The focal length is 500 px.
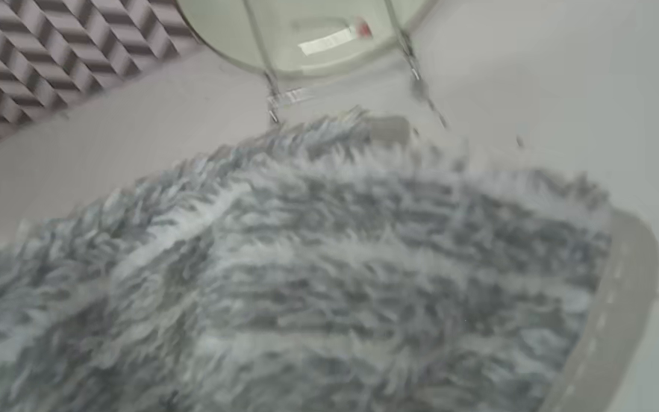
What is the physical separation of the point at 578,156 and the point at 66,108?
0.437 m

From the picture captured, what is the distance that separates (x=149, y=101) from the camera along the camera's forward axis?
44.7cm

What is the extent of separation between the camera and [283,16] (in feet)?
1.119

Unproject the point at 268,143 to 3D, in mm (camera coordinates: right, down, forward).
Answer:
(-11, -10, 88)

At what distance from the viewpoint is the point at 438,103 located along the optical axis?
14.91 inches

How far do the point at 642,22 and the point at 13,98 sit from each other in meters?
0.557

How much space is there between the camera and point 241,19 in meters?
0.334

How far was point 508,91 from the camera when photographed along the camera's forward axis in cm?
37.3

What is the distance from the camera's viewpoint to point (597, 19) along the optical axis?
0.391 meters

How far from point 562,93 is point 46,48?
45.2 cm

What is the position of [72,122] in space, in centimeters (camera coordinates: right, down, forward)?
(-25.5, -7.7, 45.4)

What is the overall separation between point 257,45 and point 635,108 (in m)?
0.236

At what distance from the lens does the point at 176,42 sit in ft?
1.579

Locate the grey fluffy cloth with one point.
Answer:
[225,336]

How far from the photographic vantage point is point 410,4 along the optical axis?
364 mm
